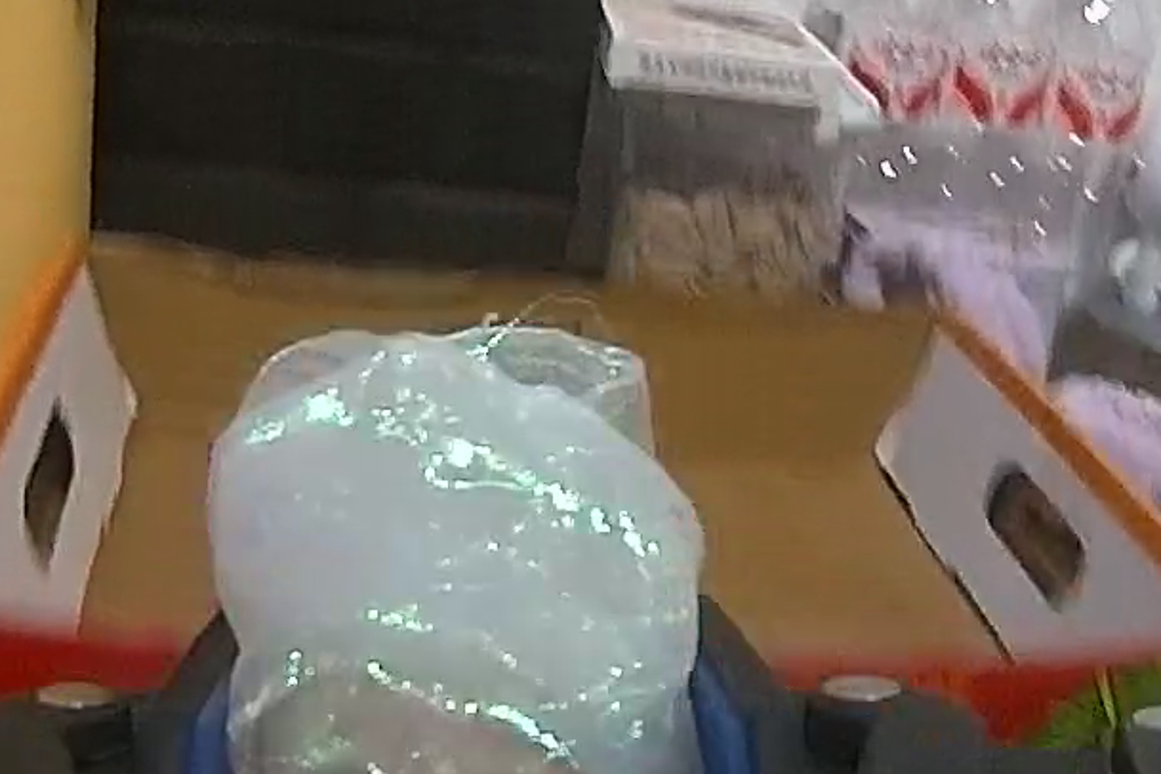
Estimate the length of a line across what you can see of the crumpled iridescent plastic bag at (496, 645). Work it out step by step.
Real span ≈ 4.1 cm
Edges: (239, 657), (696, 636)
Apparent span = √((696 − 239)² + (657 − 636)²) = 457 px
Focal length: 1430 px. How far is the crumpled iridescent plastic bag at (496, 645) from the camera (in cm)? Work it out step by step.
Distance from the camera = focal length × real span ÷ apparent span = 1430 × 4.1 ÷ 457 = 12.8 cm
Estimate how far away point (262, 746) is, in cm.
11.8
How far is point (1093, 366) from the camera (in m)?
0.685
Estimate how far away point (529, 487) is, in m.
0.134
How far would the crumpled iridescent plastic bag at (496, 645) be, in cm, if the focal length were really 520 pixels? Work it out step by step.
Distance from the camera = focal length × real span ÷ apparent span = 520 × 4.1 ÷ 457 = 4.7 cm
